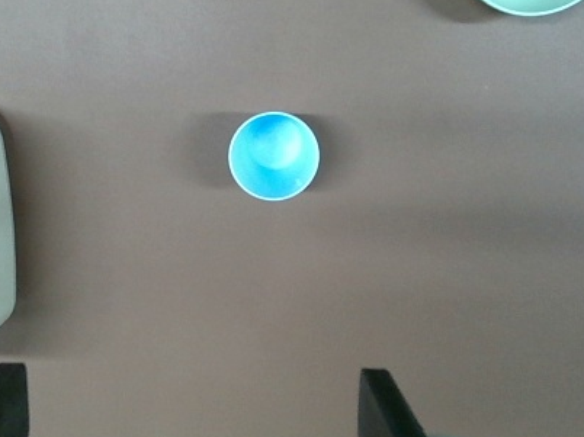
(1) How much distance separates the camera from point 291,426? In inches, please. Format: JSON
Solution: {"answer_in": 25.5}
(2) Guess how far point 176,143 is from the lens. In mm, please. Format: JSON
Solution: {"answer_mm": 557}
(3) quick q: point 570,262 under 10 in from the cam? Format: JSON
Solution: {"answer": false}
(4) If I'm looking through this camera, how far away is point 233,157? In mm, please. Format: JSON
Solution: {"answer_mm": 499}
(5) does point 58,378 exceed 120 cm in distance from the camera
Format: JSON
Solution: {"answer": false}
